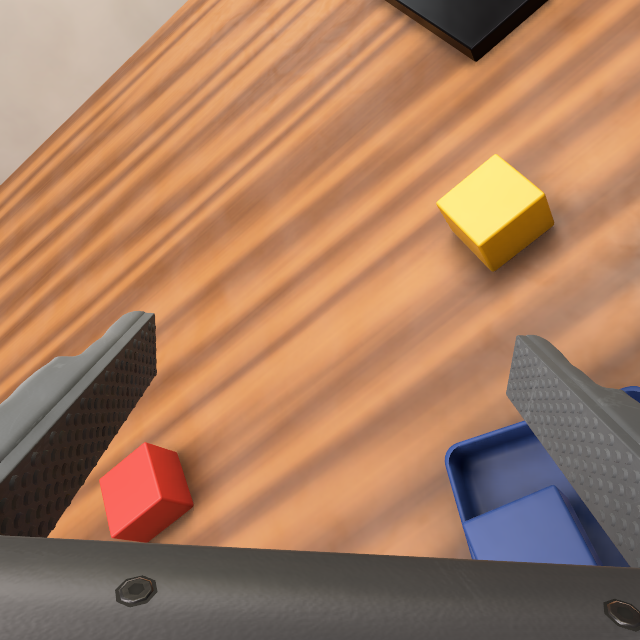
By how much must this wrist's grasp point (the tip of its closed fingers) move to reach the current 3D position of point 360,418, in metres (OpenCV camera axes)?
(0.022, 0.054, 0.175)

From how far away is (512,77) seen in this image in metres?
0.436

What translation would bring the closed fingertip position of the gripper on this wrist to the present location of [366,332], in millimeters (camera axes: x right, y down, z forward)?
(28, -4, 201)

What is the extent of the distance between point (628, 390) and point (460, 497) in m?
0.101

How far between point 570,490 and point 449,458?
0.063m

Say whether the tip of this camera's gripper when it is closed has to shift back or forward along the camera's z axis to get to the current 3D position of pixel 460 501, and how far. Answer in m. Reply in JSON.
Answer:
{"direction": "forward", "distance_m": 0.096}

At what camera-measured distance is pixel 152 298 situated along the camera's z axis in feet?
1.796

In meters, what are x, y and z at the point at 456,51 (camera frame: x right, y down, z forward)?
(0.114, -0.225, 0.478)

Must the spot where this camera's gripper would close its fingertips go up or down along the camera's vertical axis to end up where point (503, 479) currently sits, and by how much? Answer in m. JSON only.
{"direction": "down", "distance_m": 0.077}

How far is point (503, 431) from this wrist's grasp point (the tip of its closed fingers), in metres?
0.144

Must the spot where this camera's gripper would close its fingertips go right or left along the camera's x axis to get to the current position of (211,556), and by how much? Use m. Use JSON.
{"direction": "left", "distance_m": 0.019}

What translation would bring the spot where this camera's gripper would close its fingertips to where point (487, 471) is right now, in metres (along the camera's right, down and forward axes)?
(0.090, 0.074, 0.117)

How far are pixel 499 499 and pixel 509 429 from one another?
0.137 feet

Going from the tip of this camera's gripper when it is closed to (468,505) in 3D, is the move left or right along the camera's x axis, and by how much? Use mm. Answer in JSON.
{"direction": "right", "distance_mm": 76}

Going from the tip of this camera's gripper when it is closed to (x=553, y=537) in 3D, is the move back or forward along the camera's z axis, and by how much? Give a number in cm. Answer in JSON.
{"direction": "forward", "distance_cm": 5.5}

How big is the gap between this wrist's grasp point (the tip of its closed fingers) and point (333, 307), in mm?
226

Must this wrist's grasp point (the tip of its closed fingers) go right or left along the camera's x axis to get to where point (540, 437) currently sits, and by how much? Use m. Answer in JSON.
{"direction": "right", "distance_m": 0.064}

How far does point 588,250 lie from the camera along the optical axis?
351mm

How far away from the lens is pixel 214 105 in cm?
63.1

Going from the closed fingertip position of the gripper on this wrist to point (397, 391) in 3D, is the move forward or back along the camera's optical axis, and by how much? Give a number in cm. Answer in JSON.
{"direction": "forward", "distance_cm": 16.9}
